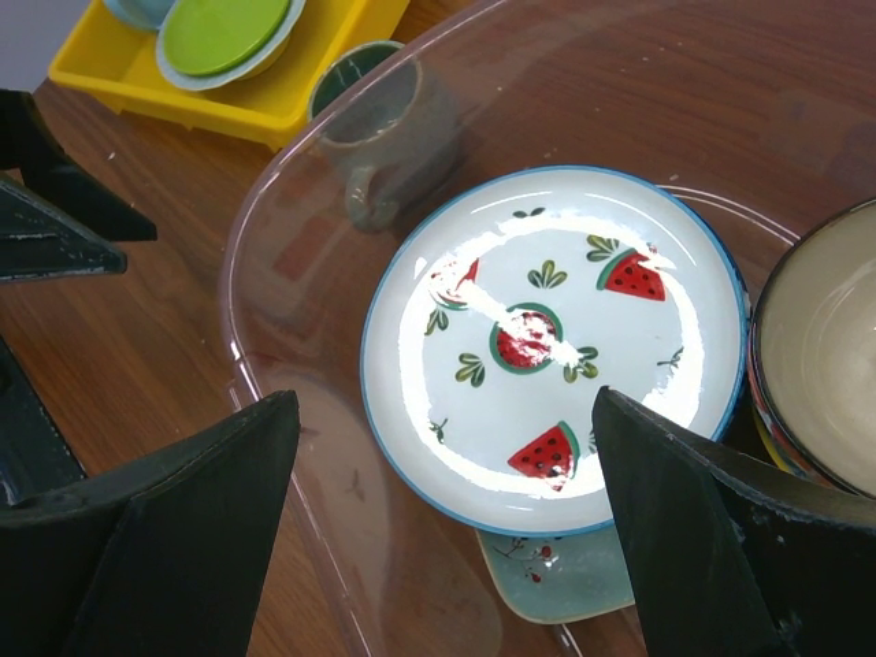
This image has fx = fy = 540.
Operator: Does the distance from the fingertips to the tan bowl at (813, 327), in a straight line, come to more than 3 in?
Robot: yes
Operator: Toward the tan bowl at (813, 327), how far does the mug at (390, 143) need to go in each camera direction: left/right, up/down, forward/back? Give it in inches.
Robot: right: 7.4 in, down: 4.2 in, back: 3.2 in
